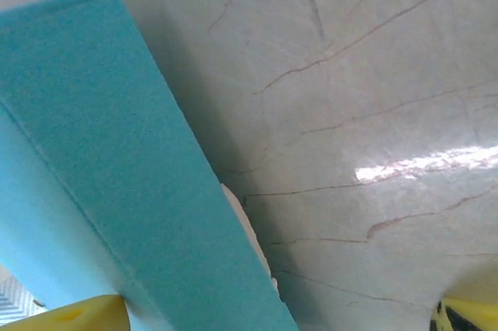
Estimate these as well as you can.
In the image seen by the wrist camera, must the arm shift upward or downward to aim at the paper box near (x=110, y=176)? -> Up
The paper box near (x=110, y=176), left or right of the fingertips, and how much? No need to be exact. -> Left 31 mm
